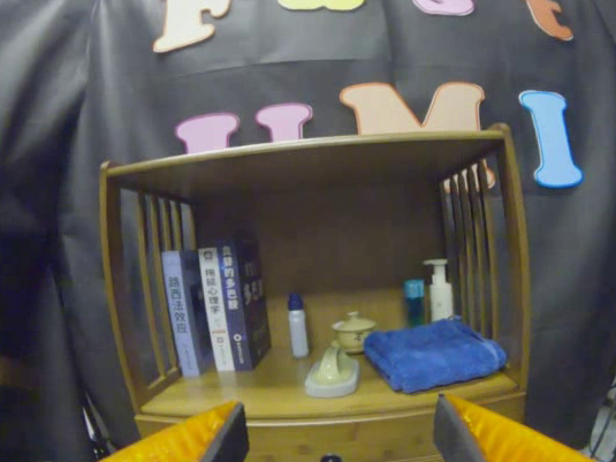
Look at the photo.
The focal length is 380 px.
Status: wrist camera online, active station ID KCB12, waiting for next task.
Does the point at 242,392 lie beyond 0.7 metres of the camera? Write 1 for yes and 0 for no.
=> 0
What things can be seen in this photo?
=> There is a wooden shelf with books, a few bottles, a small lidded pot, a pale object with a raised handle and a blue towel, with colorful letters on a dark cloth behind it.
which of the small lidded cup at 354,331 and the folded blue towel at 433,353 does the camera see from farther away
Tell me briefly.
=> The small lidded cup is deeper.
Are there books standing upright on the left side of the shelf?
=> Yes, there are.
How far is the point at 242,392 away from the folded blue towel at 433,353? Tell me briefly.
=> About 0.296 metres, straight-line.
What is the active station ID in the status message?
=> The active station ID is KCB12.
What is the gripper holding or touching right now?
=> Nothing; it is empty.
